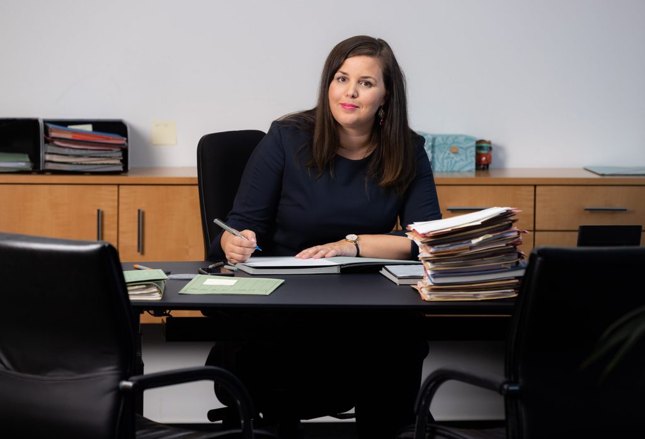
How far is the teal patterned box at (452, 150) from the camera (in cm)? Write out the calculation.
Edges: (426, 151), (475, 151)
True size ≈ 23.9 cm
Apparent size = 475 - 426 = 49 px
Focal length ≈ 1480 px
Distance = focal length · true size / apparent size = 1480 · 23.9 / 49 = 721.9 cm
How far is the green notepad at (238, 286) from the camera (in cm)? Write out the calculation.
Edges: (185, 284), (279, 286)
True size ≈ 33.4 cm
Apparent size = √((279 - 185)² + (286 - 284)²) = 94 px
Distance = focal length · true size / apparent size = 1480 · 33.4 / 94 = 525.9 cm
